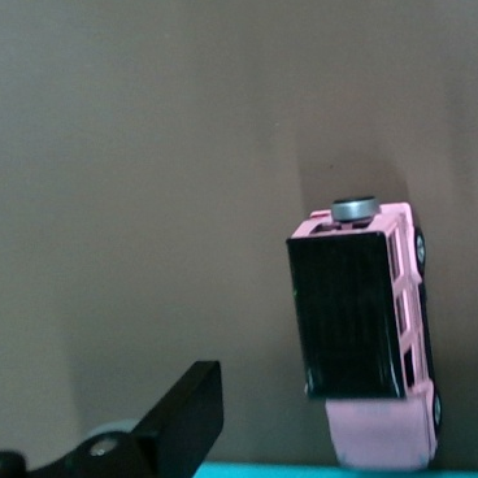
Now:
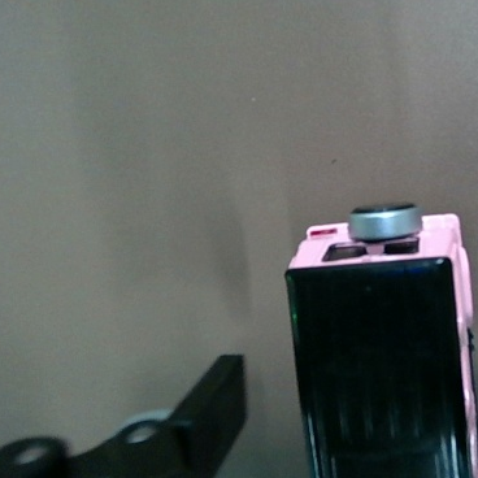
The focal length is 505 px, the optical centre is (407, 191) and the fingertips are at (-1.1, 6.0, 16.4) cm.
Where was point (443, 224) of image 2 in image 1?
[396, 209]
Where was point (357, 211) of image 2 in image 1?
[336, 201]
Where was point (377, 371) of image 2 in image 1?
[340, 302]
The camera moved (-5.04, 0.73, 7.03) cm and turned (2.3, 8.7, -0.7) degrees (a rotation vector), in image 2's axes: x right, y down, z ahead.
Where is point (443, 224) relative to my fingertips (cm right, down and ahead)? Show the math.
Same point in image 1: (396, 209)
Lens distortion: small
Without the rotation = (396, 209) rotated by (-2.3, -8.7, 0.7) degrees = (318, 229)
Shift in x = 318 - 443 = -125 px
Pixels from centre = 318 - 407 = -89 px
Depth = (focal length × move right - pixels from centre × move ahead) / shift = (505 × (-5.04) - (-89) × 7.03) / (-125) = (-2545.2 - (-625.67)) / (-125) = -1919.53 / (-125) = 15.4 cm
Right of the camera = (x - centre x) × depth / focal length = (443 - 407) × 15.4 / 505 = 1.1 cm
Down from the camera = (y - centre y) × depth / focal length = (224 - 191) × 15.4 / 505 = 1.0 cm
Offset = (right, down, depth) - fingertips = (1.1, 1.0, 15.4) - (-1.1, 6.0, 16.4) = (2.2, -5.0, -1.0) cm
Between the fingers? no
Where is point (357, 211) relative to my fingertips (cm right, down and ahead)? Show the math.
Same point in image 1: (336, 201)
Lens distortion: small
Without the rotation = (336, 201) rotated by (-2.3, -8.7, 0.7) degrees = (255, 221)
Shift in x = 255 - 357 = -102 px
Pixels from centre = 255 - 407 = -152 px
Depth = (focal length × move right - pixels from centre × move ahead) / shift = (505 × (-5.04) - (-152) × 7.03) / (-102) = (-2545.2 - (-1068.56)) / (-102) = -1476.64 / (-102) = 14.5 cm
Right of the camera = (x - centre x) × depth / focal length = (357 - 407) × 14.5 / 505 = -1.4 cm
Down from the camera = (y - centre y) × depth / focal length = (211 - 191) × 14.5 / 505 = 0.6 cm
Offset = (right, down, depth) - fingertips = (-1.4, 0.6, 14.5) - (-1.1, 6.0, 16.4) = (-0.3, -5.4, -1.9) cm
Between the fingers? no
